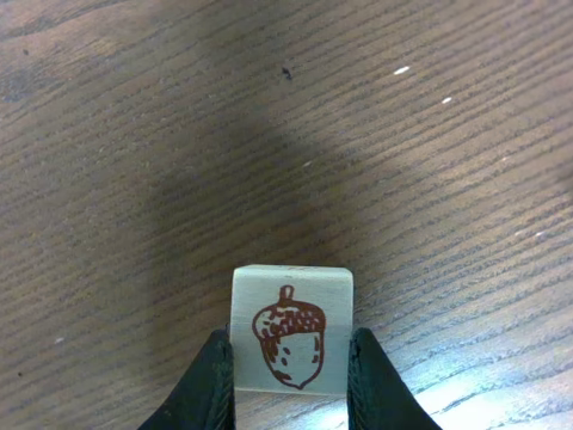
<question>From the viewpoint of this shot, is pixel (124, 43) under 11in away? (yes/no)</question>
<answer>yes</answer>
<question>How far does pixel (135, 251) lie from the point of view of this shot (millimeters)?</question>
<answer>130</answer>
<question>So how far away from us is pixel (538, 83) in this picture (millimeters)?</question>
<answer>127</answer>
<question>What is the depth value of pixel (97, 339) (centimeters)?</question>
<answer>12.8</answer>
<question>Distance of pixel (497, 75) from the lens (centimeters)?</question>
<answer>12.8</answer>
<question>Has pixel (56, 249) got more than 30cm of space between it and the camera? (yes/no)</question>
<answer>no</answer>
